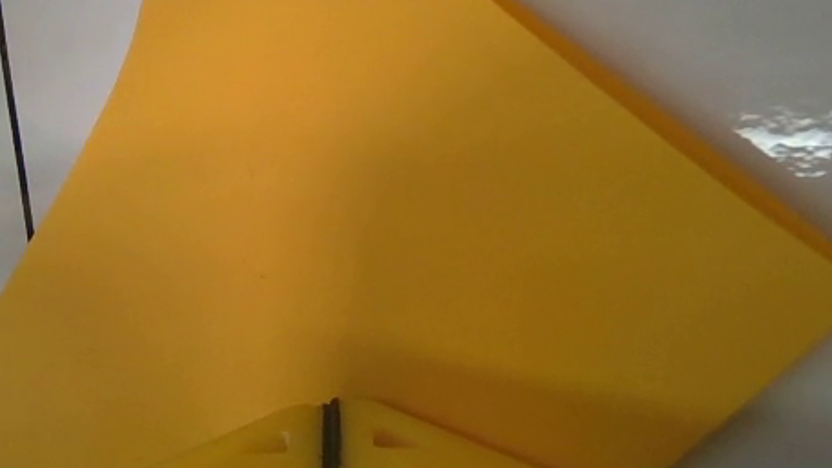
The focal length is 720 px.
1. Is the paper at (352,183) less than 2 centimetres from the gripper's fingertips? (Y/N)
N.
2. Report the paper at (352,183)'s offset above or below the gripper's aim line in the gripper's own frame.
3.2 centimetres up.
